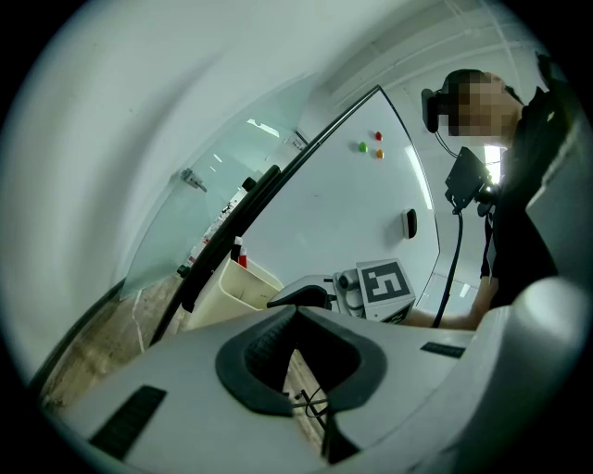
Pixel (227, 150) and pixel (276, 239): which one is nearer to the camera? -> Pixel (276, 239)
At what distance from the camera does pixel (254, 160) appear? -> 48.2 inches
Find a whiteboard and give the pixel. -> (352, 204)
